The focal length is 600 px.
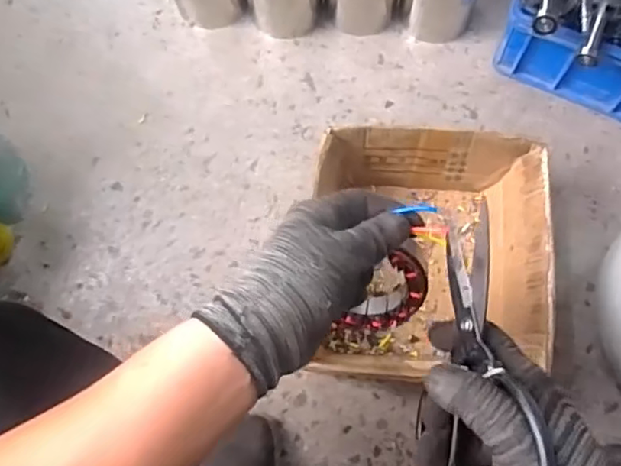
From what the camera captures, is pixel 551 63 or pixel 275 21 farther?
pixel 275 21

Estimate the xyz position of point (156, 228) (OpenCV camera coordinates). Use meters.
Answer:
(-0.217, -0.009, 0.876)

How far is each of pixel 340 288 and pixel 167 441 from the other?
12.4 cm

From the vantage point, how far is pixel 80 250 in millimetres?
865

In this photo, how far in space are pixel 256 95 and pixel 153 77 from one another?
0.163 meters

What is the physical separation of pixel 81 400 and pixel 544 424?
0.250 metres

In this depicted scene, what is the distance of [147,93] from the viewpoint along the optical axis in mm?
928

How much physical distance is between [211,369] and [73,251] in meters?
0.595

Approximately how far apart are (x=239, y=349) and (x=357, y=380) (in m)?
0.493

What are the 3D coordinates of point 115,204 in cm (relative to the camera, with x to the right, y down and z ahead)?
(-27.7, -4.3, 88.3)

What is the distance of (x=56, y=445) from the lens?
0.318 metres

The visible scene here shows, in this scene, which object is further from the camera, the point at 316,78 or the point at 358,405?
the point at 316,78

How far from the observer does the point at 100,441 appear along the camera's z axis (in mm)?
321

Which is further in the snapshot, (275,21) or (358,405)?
(275,21)

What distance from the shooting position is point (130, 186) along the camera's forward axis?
0.893 m

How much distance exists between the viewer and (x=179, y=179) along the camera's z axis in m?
0.893

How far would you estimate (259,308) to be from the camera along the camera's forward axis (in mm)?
345

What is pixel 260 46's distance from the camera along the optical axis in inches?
37.09

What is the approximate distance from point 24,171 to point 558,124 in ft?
2.634

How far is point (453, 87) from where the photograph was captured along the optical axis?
912 mm

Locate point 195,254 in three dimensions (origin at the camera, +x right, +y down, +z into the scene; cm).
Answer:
(-16.0, 2.9, 86.3)
